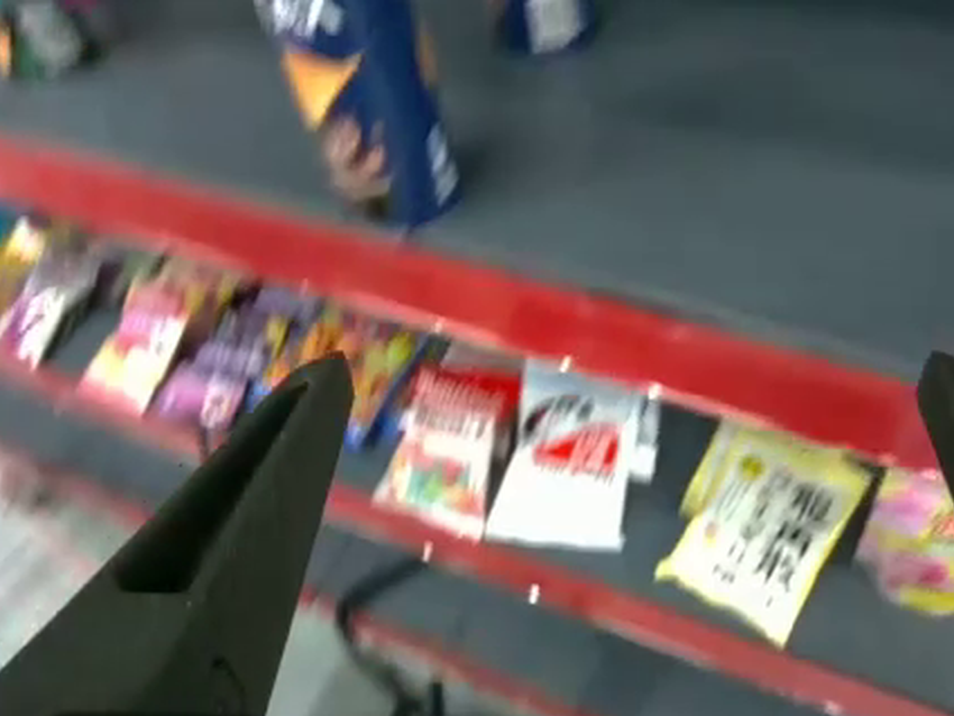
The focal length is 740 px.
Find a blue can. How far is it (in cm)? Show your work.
Pixel: (360, 68)
Opposite edges: (308, 124), (435, 73)
Apparent size = sqrt((435 - 308)^2 + (124 - 73)^2) = 137 px
Actual size ≈ 6.3 cm
Depth = focal length * actual size / apparent size = 740 * 6.3 / 137 = 34.0 cm
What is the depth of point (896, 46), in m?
0.465
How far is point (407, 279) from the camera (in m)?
0.397
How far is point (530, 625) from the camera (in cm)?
114.3
